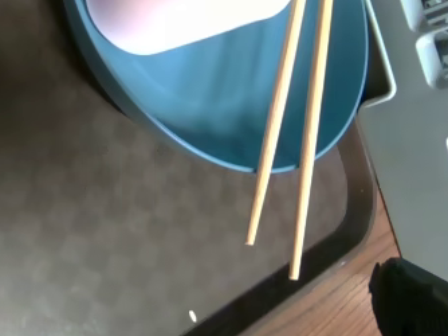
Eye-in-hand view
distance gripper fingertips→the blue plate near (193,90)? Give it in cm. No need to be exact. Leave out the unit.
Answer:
17
